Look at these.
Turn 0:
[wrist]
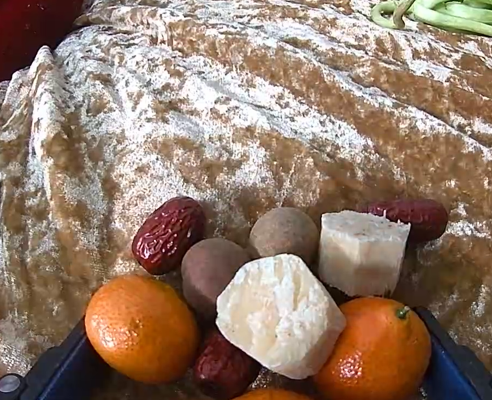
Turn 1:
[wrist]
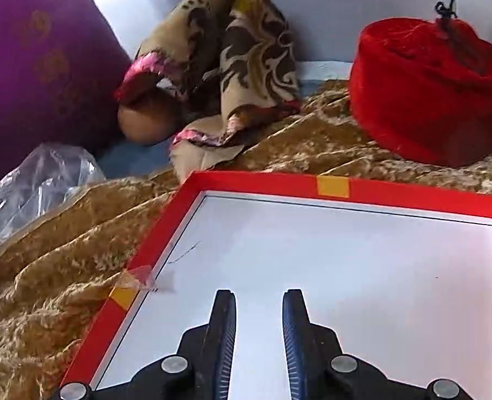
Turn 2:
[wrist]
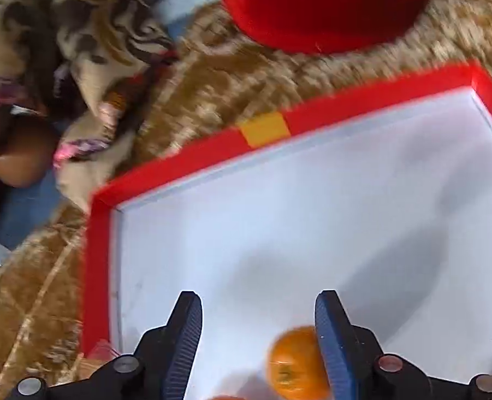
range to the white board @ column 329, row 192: 17.9 centimeters
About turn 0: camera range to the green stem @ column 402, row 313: 7.7 centimeters
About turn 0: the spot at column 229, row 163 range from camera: 13.1 centimeters
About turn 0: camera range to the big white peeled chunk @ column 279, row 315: 7.7 centimeters
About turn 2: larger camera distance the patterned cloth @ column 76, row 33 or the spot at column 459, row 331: The patterned cloth @ column 76, row 33
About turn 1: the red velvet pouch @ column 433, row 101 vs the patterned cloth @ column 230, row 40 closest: The red velvet pouch
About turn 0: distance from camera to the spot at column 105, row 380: 8.7 centimeters
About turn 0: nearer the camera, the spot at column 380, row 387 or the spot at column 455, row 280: The spot at column 380, row 387
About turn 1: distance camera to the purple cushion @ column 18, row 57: 28.5 centimeters
